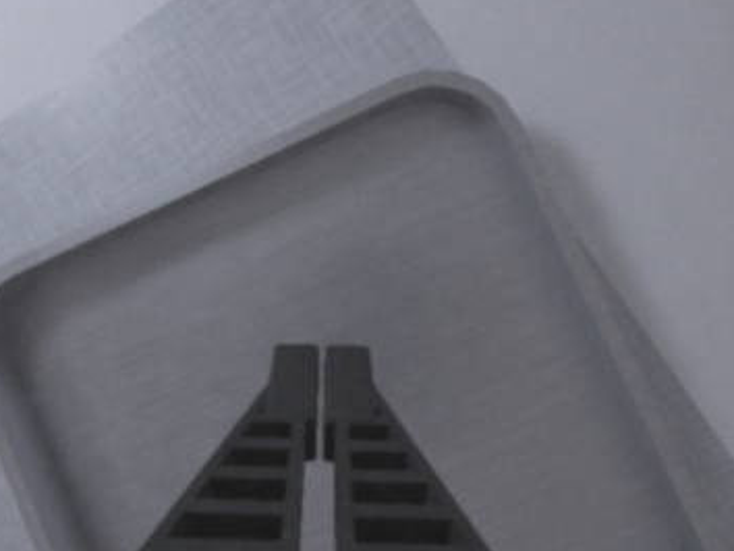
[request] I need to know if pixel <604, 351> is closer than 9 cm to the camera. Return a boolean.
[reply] False
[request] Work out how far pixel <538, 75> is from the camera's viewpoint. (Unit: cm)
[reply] 24.1 cm
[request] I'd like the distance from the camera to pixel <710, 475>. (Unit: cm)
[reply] 24.4 cm
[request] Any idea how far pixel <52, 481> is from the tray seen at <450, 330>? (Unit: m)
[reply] 0.196 m
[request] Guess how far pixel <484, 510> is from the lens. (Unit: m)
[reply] 0.241 m
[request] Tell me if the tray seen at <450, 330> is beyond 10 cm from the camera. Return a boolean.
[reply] True
